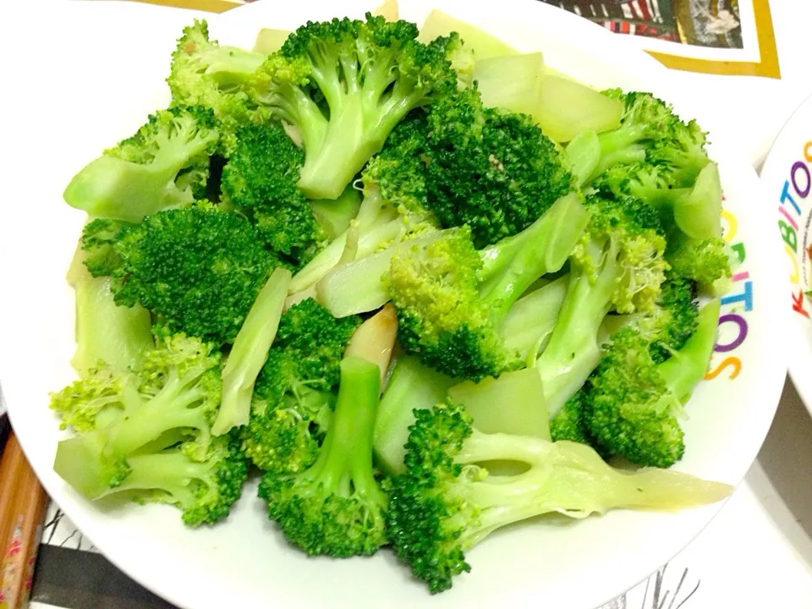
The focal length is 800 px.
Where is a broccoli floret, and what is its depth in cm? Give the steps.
Pixel: (493, 503)
Edge pixels: (392, 498), (726, 485)
Apparent size = sqrt((726 - 392)^2 + (498 - 485)^2) = 334 px
Real size: about 8.5 cm
Depth = focal length * real size / apparent size = 800 * 8.5 / 334 = 20.4 cm
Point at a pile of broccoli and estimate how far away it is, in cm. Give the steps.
Pixel: (391, 299)
Edge pixels: (71, 283), (715, 309)
Apparent size = sqrt((715 - 71)^2 + (309 - 283)^2) = 645 px
Real size: about 17.7 cm
Depth = focal length * real size / apparent size = 800 * 17.7 / 645 = 22.0 cm
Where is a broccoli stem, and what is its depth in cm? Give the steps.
Pixel: (564, 483)
Edge pixels: (458, 480), (729, 488)
Apparent size = sqrt((729 - 458)^2 + (488 - 480)^2) = 271 px
Real size: about 7.0 cm
Depth = focal length * real size / apparent size = 800 * 7.0 / 271 = 20.7 cm
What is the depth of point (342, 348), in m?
0.217
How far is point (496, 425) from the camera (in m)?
0.212
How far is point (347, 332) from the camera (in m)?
0.216
